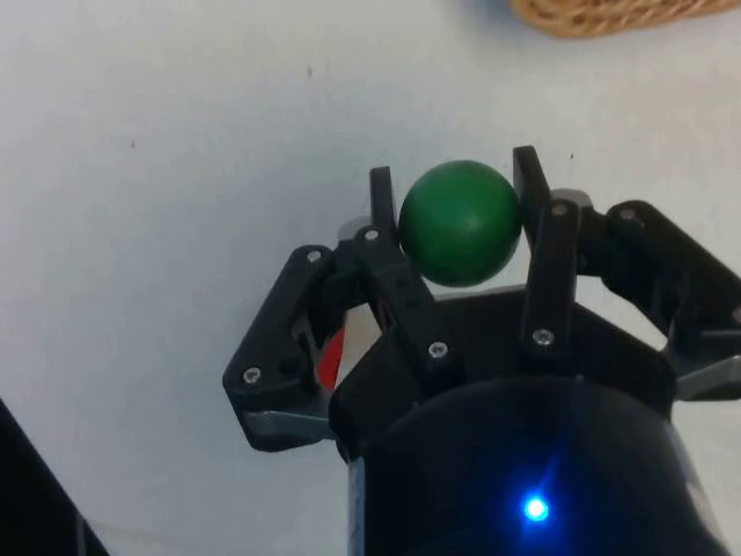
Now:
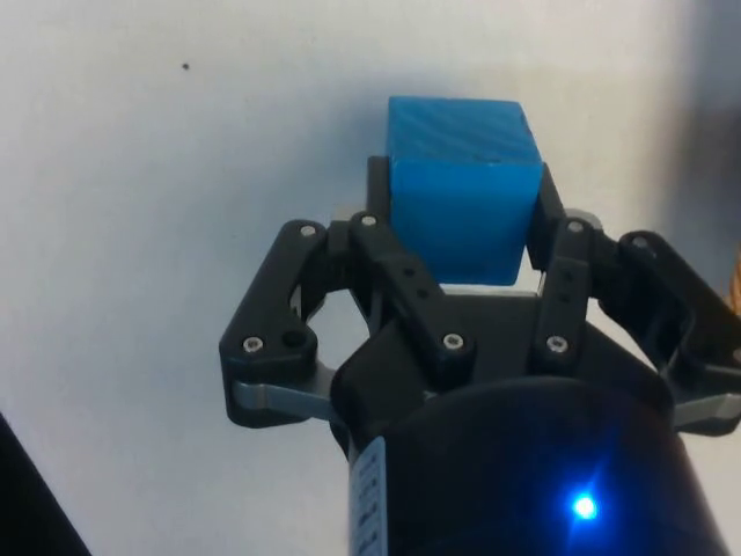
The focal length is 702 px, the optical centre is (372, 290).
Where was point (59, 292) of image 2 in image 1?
out of view
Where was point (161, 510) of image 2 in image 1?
[55, 336]
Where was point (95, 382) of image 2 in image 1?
out of view
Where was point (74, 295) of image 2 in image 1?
out of view
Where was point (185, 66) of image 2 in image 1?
out of view
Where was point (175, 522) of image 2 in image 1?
[72, 352]
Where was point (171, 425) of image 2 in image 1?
[38, 225]
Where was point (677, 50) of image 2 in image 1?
out of view
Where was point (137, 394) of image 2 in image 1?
out of view
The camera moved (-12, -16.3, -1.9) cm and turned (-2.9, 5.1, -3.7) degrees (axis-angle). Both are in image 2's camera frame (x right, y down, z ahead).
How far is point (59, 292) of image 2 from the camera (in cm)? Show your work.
Same point in image 1: out of view, so can't triangulate
Depth by eye: about 37.8 cm
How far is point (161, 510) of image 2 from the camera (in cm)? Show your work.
Same point in image 1: (55, 336)
Lens distortion: small
With the camera's turn undone = (55, 336) rotated by (2.9, -5.1, 3.7) degrees = (-24, 278)
Parallax in y = 278 - 510 = -232 px
Pixels from centre = 278 - 290 = -12 px
Depth = (focal length * move down - pixels from centre * move ahead) / parallax = (702 * (-16.3) - (-12) * (-1.9)) / (-232) = (-11442.6 - 22.8) / (-232) = -11465.4 / (-232) = 49.4 cm
